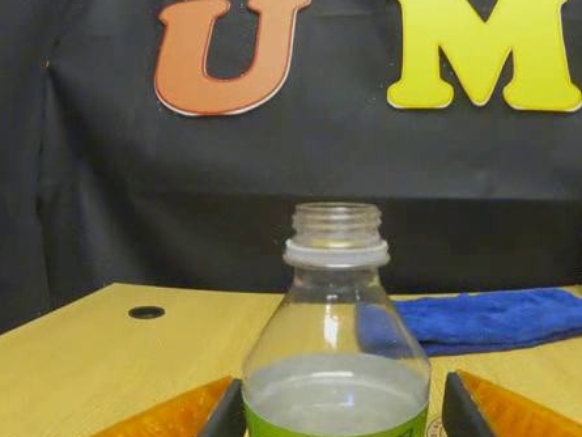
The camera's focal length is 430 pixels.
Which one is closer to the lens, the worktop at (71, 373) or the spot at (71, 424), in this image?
spot at (71, 424)
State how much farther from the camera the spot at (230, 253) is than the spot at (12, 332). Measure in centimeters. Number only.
29.5
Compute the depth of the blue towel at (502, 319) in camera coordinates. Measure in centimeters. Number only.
40.9
